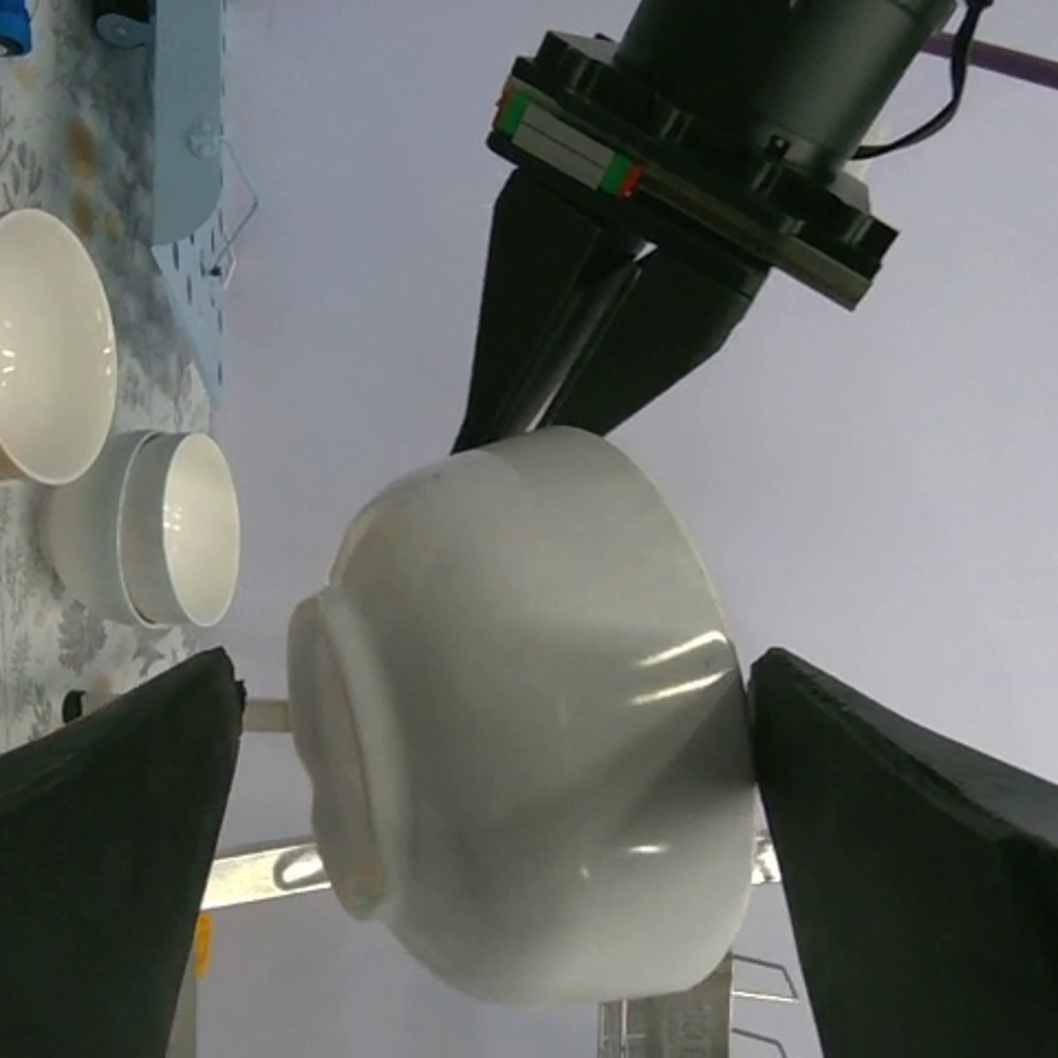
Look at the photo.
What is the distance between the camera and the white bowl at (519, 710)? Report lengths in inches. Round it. Around 5 in.
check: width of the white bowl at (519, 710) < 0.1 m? Yes.
